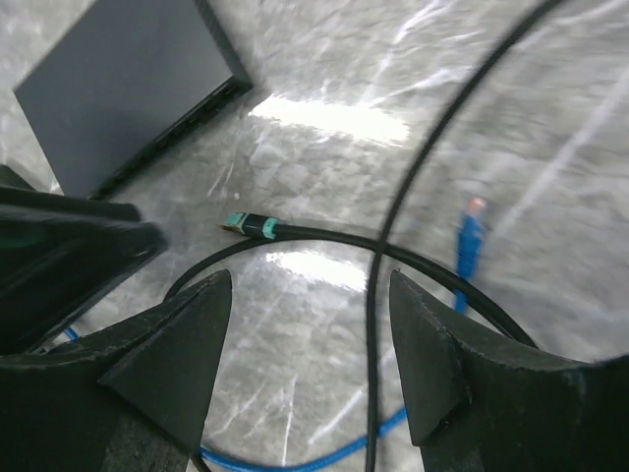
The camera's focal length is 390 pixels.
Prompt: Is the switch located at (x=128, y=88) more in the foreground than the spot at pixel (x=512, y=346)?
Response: no

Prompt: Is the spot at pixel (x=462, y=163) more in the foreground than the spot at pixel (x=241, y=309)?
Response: yes

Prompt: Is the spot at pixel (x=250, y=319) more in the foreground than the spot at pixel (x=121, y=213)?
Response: no

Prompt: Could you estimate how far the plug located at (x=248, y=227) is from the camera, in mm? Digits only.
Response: 241

